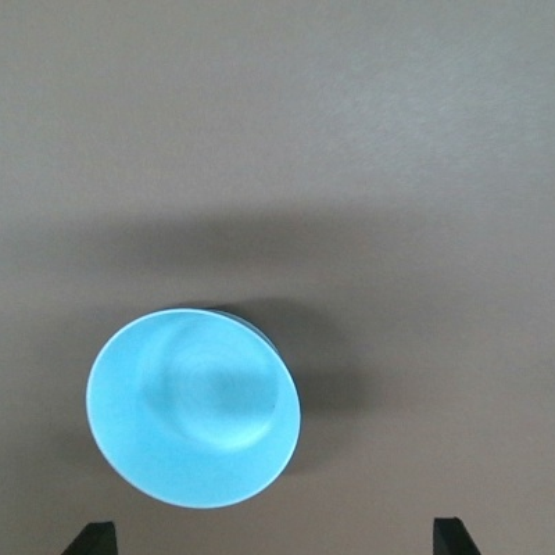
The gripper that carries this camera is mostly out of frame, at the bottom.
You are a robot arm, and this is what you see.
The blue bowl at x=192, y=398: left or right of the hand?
left
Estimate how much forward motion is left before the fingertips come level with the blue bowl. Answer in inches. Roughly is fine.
7
